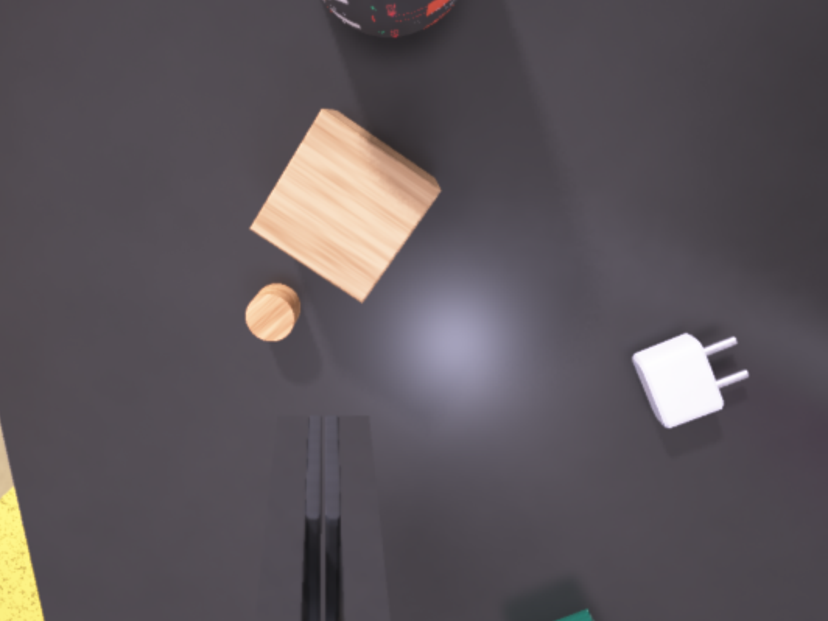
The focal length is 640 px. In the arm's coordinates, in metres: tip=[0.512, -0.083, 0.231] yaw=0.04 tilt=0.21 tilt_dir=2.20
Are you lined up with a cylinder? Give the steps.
Cylinder: at (273, 312)
Spot straight below the gripper: (371, 265)
Error right in the image ~ -0.049 m
Error up in the image ~ -0.033 m
Image right, in the arm's axes = (cos(yaw), sin(yaw)) = (cos(0.04), sin(0.04)) = (0.999, 0.040)
Image up, in the arm's axes = (-sin(yaw), cos(yaw)) = (-0.040, 0.999)
Move = error right * image right + error up * image up = -0.049 * (0.999, 0.040) + (-0.033) * (-0.040, 0.999) = (-0.048, -0.035) m
New position = tip + move = (0.512, -0.083) + (-0.048, -0.035) = (0.464, -0.118) m
Length of the move = sqrt((-0.048)**2 + (-0.035)**2) = 0.059 m
Lined up (within 0.02 m)? 0.059 >= 0.02, so no
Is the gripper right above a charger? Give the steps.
Charger: at (682, 378)
Spot straight below the gripper: (371, 265)
Error right in the image ~ 0.150 m
Error up in the image ~ -0.060 m
Image right, in the arm's axes = (cos(yaw), sin(yaw)) = (cos(0.04), sin(0.04)) = (0.999, 0.040)
Image up, in the arm's axes = (-sin(yaw), cos(yaw)) = (-0.040, 0.999)
Move = error right * image right + error up * image up = 0.150 * (0.999, 0.040) + (-0.060) * (-0.040, 0.999) = (0.152, -0.054) m
New position = tip + move = (0.512, -0.083) + (0.152, -0.054) = (0.664, -0.137) m
Length of the move = sqrt(0.152**2 + (-0.054)**2) = 0.161 m
Lined up (within 0.02 m)? 0.161 >= 0.02, so no
